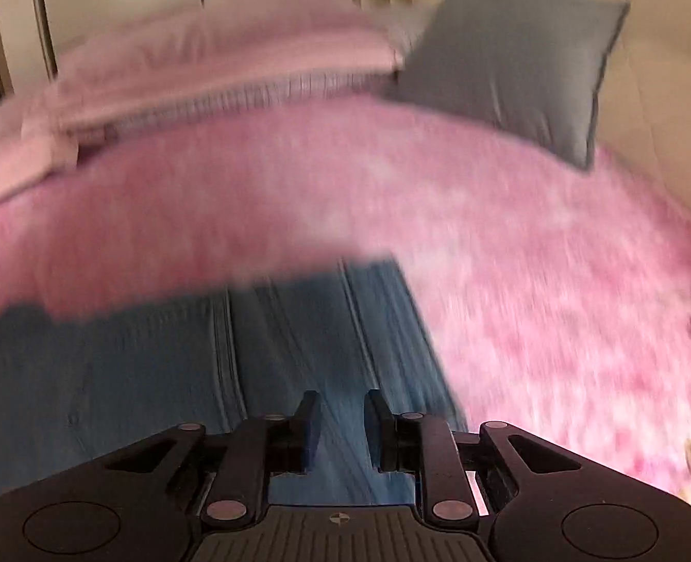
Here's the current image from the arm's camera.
### Can you tell how far the spot at pixel column 508, row 453 is from the camera?
It's about 7.2 cm away.

### Please tell me the depth of the jeans at column 133, row 389 as seen from the camera.
The camera is 21.2 cm from the jeans at column 133, row 389.

### Estimate depth: the grey cushion at column 520, row 69.
I'd say 54.2 cm.

